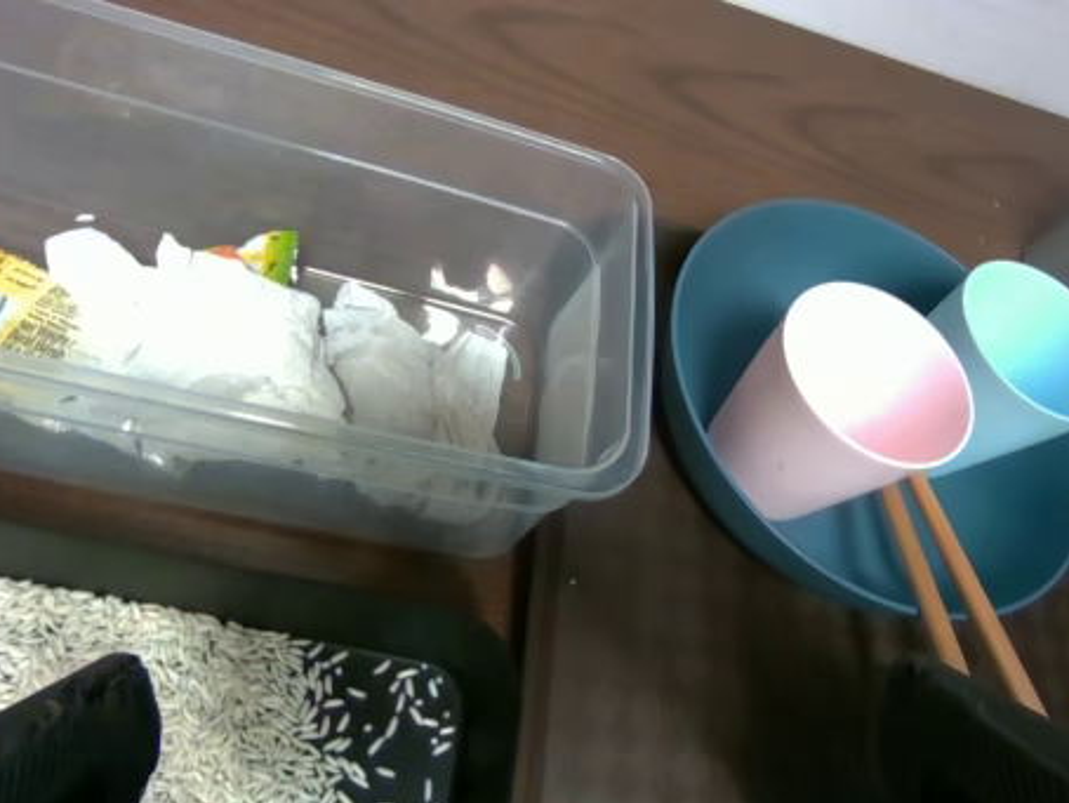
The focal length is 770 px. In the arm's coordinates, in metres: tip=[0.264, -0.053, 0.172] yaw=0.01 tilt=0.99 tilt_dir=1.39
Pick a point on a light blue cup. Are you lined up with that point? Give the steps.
Light blue cup: pixel (1032, 342)
Going straight down, the gripper lands at: (350, 783)
Offset right in the picture ≈ 0.268 m
Offset up in the picture ≈ 0.178 m
Picture right, in the arm's axes = (cos(yaw), sin(yaw)) = (cos(0.01), sin(0.01)) = (1.000, 0.010)
Picture up, in the arm's axes = (-sin(yaw), cos(yaw)) = (-0.010, 1.000)
Move = offset right × picture right + offset up × picture up = 0.268 × (1.000, 0.010) + 0.178 × (-0.010, 1.000) = (0.266, 0.181) m
New position = tip + move = (0.264, -0.053) + (0.266, 0.181) = (0.530, 0.128) m
Length of the move = √(0.266² + 0.181²) = 0.322 m
Lined up (within 0.02 m)? 0.322 ≥ 0.02, so no
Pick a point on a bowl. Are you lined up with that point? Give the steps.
Bowl: pixel (792, 246)
Going straight down, the gripper lands at: (350, 783)
Offset right in the picture ≈ 0.185 m
Offset up in the picture ≈ 0.244 m
Picture right, in the arm's axes = (cos(yaw), sin(yaw)) = (cos(0.01), sin(0.01)) = (1.000, 0.010)
Picture up, in the arm's axes = (-sin(yaw), cos(yaw)) = (-0.010, 1.000)
Move = offset right × picture right + offset up × picture up = 0.185 × (1.000, 0.010) + 0.244 × (-0.010, 1.000) = (0.183, 0.246) m
New position = tip + move = (0.264, -0.053) + (0.183, 0.246) = (0.447, 0.193) m
Length of the move = √(0.183² + 0.246²) = 0.307 m
Lined up (within 0.02 m)? 0.307 ≥ 0.02, so no
